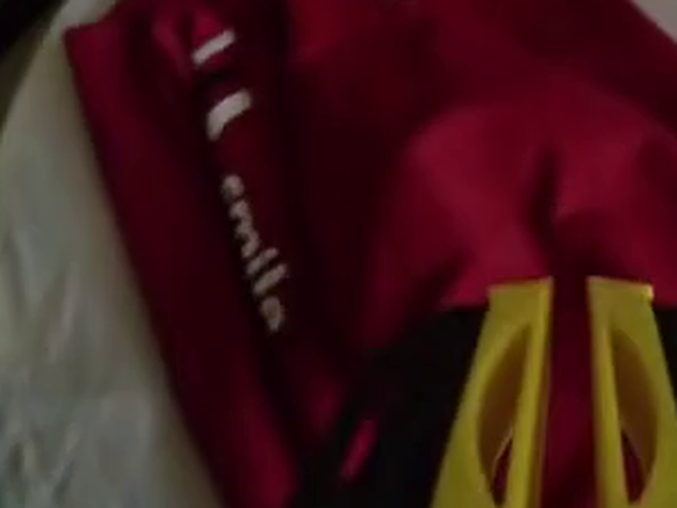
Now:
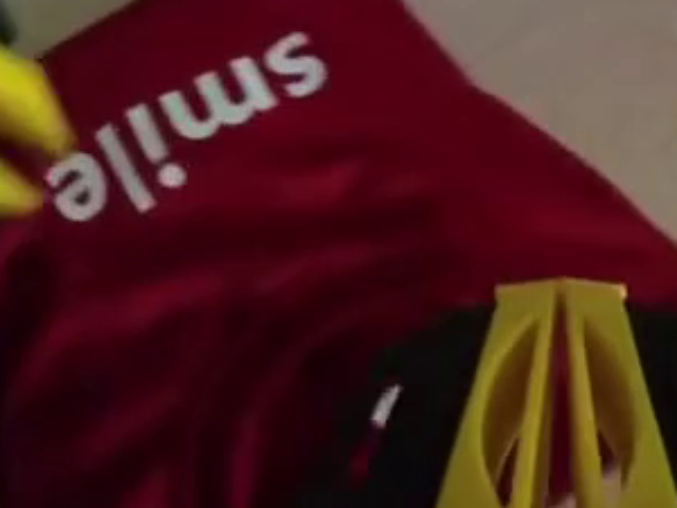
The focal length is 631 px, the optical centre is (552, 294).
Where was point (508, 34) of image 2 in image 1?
out of view
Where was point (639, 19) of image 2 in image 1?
out of view
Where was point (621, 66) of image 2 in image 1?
out of view
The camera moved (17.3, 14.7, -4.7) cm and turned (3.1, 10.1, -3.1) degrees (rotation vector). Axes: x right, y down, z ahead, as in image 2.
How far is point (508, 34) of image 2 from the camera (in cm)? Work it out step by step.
Same point in image 1: out of view, so can't triangulate
Depth ~ 31.3 cm
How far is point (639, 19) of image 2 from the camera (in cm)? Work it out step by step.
Same point in image 1: out of view, so can't triangulate
Depth ~ 32.8 cm
